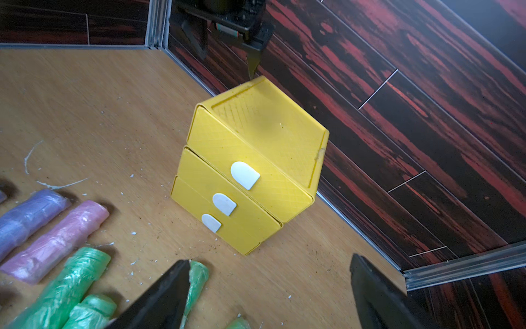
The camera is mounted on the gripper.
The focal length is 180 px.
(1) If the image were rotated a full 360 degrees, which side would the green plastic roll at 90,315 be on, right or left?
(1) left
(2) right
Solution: (1) left
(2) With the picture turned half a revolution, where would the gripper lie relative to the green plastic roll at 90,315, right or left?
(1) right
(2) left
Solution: (2) left
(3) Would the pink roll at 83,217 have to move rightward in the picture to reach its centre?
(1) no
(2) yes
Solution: (2) yes
